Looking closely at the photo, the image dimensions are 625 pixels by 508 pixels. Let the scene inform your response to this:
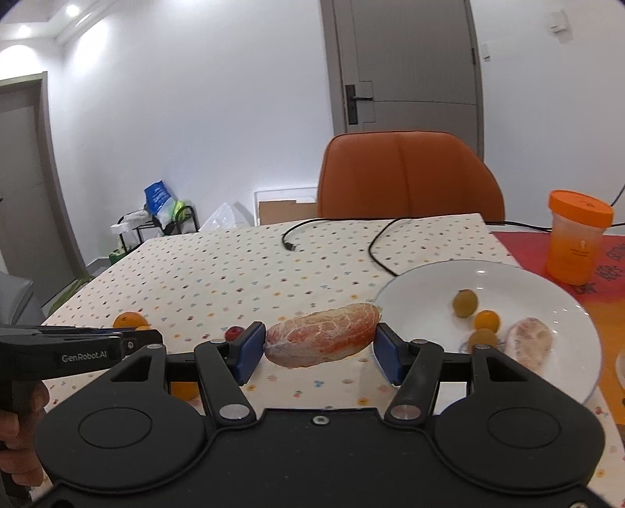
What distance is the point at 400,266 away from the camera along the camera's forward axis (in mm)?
364

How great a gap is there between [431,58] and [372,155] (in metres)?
1.216

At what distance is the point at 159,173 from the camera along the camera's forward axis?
1.796 m

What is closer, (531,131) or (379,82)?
(531,131)

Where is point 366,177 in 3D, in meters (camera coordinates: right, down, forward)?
(0.101, -0.176, 0.617)

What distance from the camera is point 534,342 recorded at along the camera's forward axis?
189 mm

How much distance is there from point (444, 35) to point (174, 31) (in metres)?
1.701

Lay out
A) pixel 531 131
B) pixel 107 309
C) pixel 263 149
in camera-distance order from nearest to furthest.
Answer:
1. pixel 107 309
2. pixel 531 131
3. pixel 263 149

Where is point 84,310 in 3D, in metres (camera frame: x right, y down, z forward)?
(-0.364, 0.080, 0.334)

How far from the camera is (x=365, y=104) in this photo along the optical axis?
146.2 cm

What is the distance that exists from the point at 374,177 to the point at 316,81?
46.31 inches

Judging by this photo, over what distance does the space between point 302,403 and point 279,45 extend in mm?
1793

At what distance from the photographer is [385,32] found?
1.246 m

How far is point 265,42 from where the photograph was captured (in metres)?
1.354

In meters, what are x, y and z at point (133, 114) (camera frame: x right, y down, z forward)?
(-1.360, -1.042, 1.601)

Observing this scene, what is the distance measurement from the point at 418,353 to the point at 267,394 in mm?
160

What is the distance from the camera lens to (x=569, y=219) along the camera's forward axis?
255mm

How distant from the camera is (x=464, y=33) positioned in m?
1.161

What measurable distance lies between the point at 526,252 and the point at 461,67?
4.886ft

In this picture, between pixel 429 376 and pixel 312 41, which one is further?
pixel 312 41

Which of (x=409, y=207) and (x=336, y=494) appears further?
(x=409, y=207)

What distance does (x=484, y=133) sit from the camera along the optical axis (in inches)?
55.41

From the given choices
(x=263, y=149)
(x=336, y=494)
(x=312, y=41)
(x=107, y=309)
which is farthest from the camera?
(x=263, y=149)
